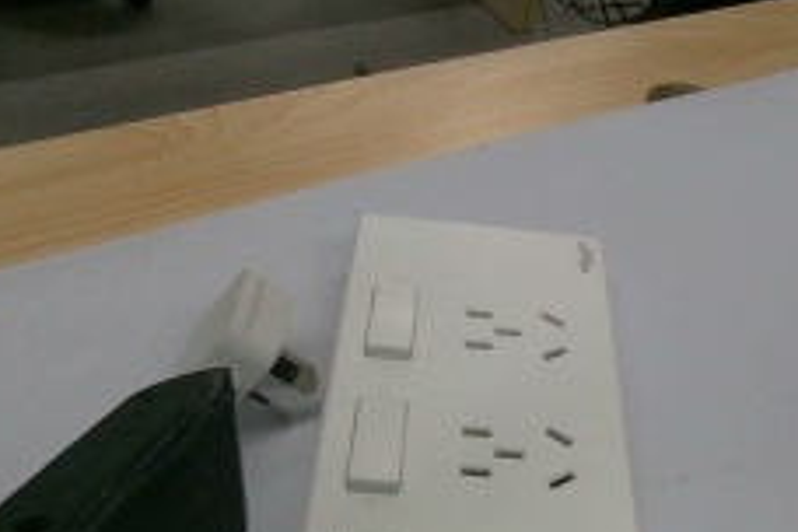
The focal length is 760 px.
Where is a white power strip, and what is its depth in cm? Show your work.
Location: (474, 516)
Edge pixels: (313, 497), (631, 497)
Span in pixels = 631 - 313 = 318 px
Real span ~ 8.4 cm
Distance from the camera = focal length * real span / span in pixels = 760 * 8.4 / 318 = 20.1 cm
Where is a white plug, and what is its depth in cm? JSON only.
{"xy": [253, 344], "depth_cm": 20.7}
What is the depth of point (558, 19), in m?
1.726
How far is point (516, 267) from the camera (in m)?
0.253
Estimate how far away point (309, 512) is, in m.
0.190
